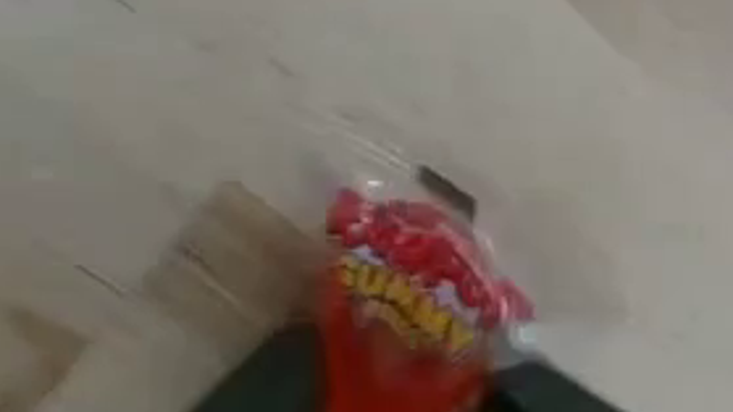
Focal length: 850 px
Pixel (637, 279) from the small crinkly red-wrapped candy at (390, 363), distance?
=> about 0.042 m
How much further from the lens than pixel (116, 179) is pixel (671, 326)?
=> about 0.020 m
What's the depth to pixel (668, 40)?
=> about 0.114 m
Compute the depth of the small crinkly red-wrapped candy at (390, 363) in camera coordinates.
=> about 0.095 m
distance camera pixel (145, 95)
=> about 0.100 m
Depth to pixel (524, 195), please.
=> about 0.112 m
